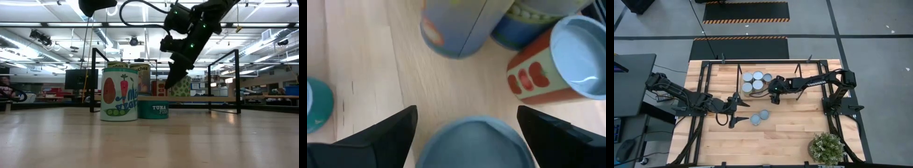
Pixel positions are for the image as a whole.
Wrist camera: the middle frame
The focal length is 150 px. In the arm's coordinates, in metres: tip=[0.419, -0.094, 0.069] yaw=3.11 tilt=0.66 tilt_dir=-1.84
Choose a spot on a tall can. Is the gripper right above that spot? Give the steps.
Tall can: at (456, 25)
Where the gripper would land: (452, 117)
Gap right in the image: about -0.015 m (measured parallel to the ground, though from here the point appears right of the landing spot)
Gap up in the image: about 0.052 m
Image right, in the arm's axes = (cos(yaw), sin(yaw)) = (cos(3.11), sin(3.11)) = (-1.000, 0.032)
Image up, in the arm's axes = (-sin(yaw), cos(yaw)) = (-0.032, -1.000)
Move = gap right * image right + gap up * image up = -0.015 * (-1.000, 0.032) + 0.052 * (-0.032, -1.000) = (0.013, -0.052) m
Goal = tip + move = (0.419, -0.094) + (0.013, -0.052) = (0.432, -0.146) m
Distance to move = sqrt(0.013^2 + (-0.052)^2) = 0.054 m
Lined up (within 0.02 m)? 0.054 >= 0.02, so no
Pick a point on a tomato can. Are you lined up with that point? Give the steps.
Tomato can: at (549, 65)
Where the gripper would land: (452, 117)
Gap right in the image: about 0.053 m
Gap up in the image: about 0.030 m
Image right, in the arm's axes = (cos(yaw), sin(yaw)) = (cos(3.11), sin(3.11)) = (-1.000, 0.032)
Image up, in the arm's axes = (-sin(yaw), cos(yaw)) = (-0.032, -1.000)
Move = gap right * image right + gap up * image up = 0.053 * (-1.000, 0.032) + 0.030 * (-0.032, -1.000) = (-0.054, -0.028) m
Goal = tip + move = (0.419, -0.094) + (-0.054, -0.028) = (0.365, -0.122) m
Distance to move = sqrt((-0.054)^2 + (-0.028)^2) = 0.061 m
Lined up (within 0.02 m)? 0.061 >= 0.02, so no
